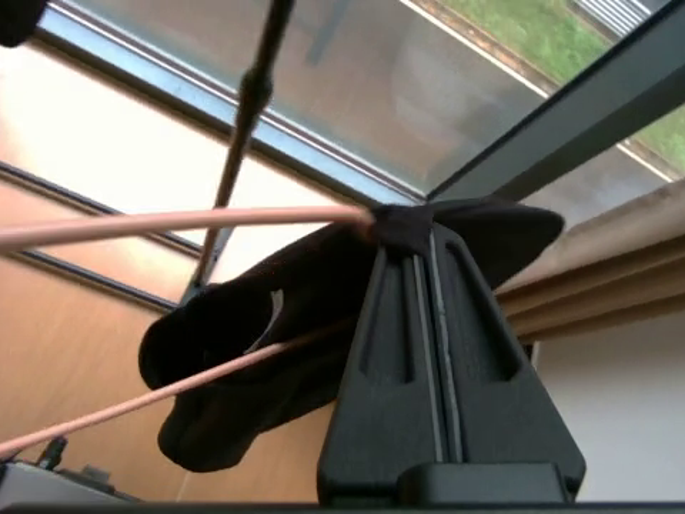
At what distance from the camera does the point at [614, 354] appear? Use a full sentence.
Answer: The point at [614, 354] appears at a camera distance of 108.9 centimetres.
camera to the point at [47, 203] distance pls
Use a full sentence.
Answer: As far as I can tell, the point at [47, 203] is 113.8 centimetres from the camera.
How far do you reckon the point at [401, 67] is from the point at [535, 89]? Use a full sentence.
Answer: The point at [401, 67] and the point at [535, 89] sit about 29.9 centimetres from each other.
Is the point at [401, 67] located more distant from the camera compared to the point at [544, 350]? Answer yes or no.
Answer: No.
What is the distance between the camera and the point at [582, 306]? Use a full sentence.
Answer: From the viewpoint of this photo, the point at [582, 306] is 101.1 centimetres away.
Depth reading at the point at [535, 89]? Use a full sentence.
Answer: Along the camera's viewing axis, the point at [535, 89] is 96.5 centimetres out.
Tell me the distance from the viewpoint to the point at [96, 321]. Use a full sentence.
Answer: The distance from the camera to the point at [96, 321] comes out to 107.4 centimetres.
